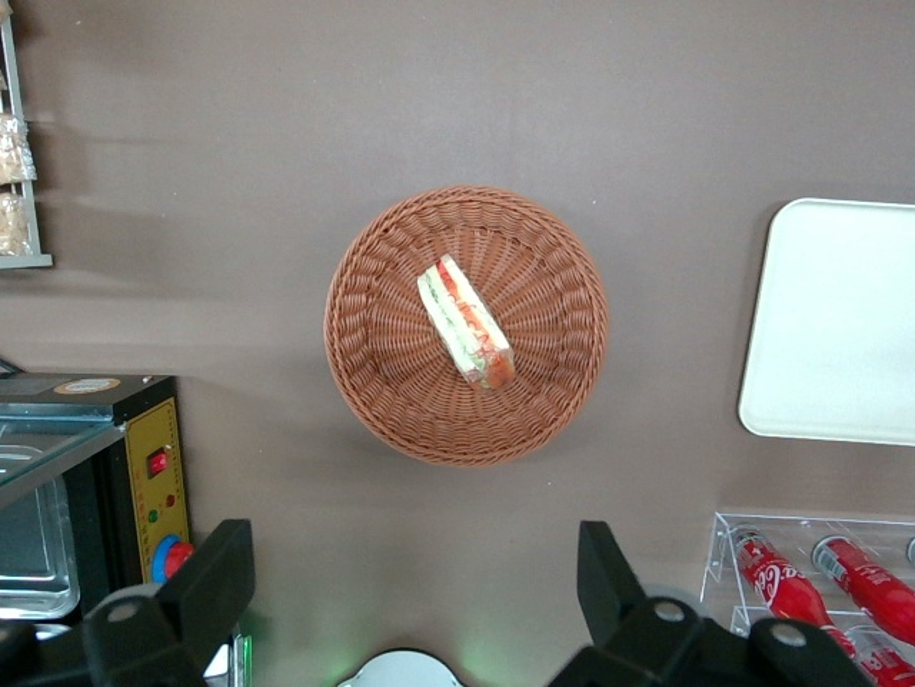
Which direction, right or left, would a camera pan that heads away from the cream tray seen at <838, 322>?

left

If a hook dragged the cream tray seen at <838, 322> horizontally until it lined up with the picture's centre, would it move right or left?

left

